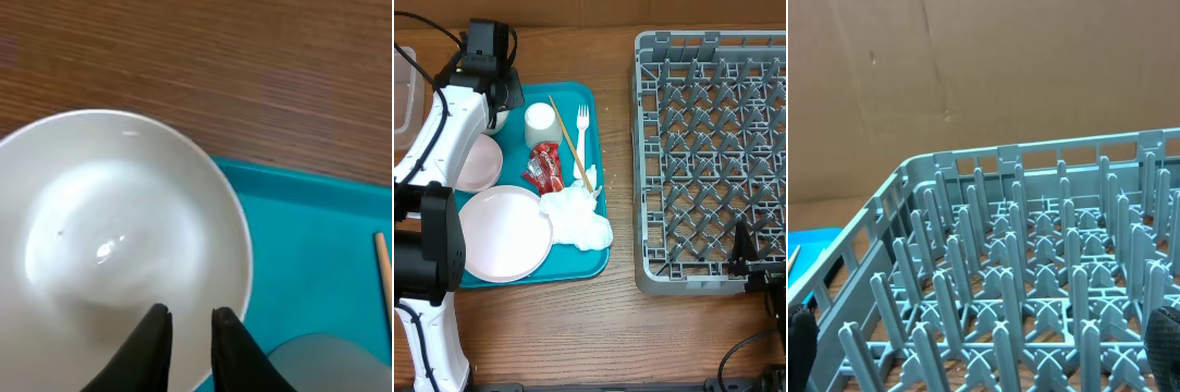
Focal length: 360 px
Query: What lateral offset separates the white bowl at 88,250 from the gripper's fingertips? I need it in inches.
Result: 2.0 inches left.
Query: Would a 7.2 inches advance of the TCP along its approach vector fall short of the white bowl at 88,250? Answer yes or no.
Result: No.
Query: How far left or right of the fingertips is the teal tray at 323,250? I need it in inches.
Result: 2.7 inches right.
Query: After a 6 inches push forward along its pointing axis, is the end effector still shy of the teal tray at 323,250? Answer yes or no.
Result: No.
